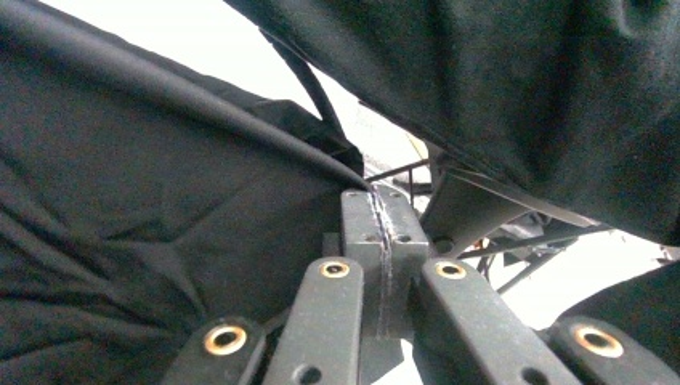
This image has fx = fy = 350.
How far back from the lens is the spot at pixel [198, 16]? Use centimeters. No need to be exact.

29cm.

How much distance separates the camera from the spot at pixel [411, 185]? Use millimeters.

1380mm.

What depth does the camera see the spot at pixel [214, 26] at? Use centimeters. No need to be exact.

30cm.

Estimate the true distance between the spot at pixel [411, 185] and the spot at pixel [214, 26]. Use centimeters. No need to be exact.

116cm.

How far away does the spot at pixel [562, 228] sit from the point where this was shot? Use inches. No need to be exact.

34in.

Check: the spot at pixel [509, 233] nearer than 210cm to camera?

Yes.

